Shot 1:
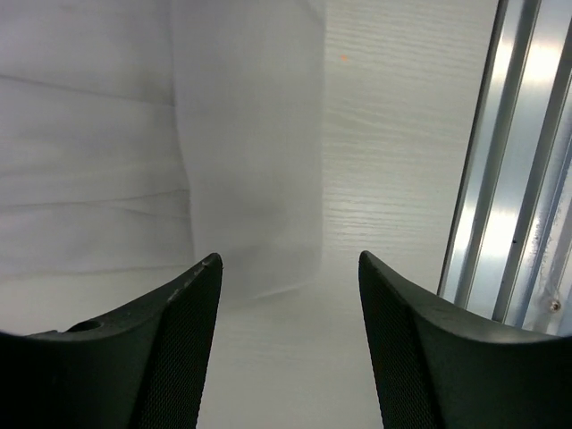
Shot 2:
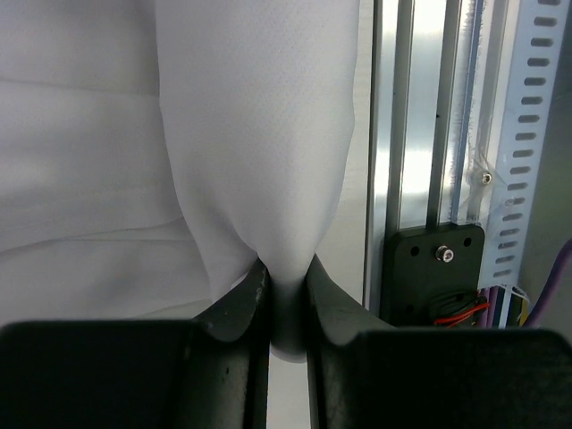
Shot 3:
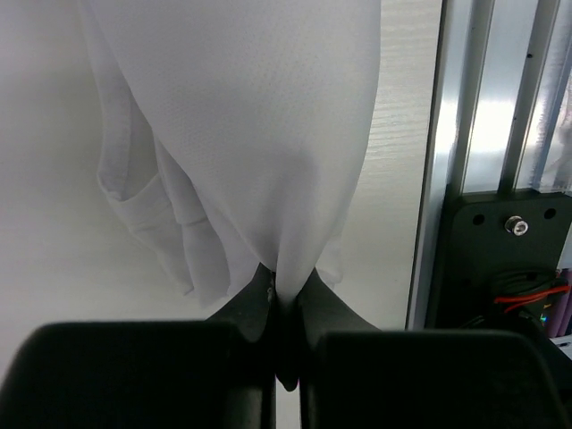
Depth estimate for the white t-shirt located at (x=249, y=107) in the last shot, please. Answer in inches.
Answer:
~4.4 inches
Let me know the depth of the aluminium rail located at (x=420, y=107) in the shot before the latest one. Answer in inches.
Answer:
~7.8 inches
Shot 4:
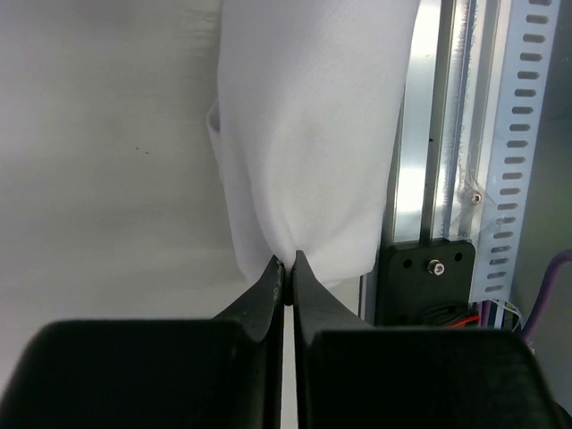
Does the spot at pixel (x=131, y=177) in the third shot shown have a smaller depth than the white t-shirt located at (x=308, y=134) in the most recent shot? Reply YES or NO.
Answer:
NO
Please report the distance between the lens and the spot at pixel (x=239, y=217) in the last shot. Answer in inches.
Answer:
~6.0 inches
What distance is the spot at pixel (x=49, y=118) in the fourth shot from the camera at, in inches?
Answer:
~6.4 inches
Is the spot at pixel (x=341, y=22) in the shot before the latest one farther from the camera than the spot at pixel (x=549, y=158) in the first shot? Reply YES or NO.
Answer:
NO
